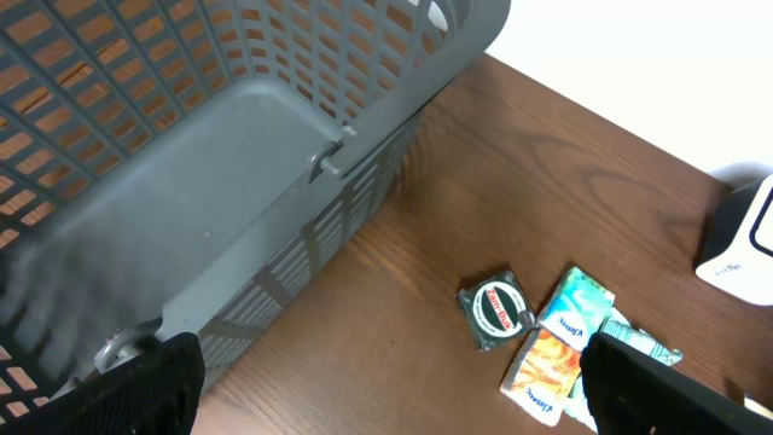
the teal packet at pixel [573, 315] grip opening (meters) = 0.052
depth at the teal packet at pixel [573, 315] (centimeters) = 39.7
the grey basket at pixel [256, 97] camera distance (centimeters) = 46.7
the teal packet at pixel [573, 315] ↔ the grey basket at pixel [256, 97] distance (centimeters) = 42.9
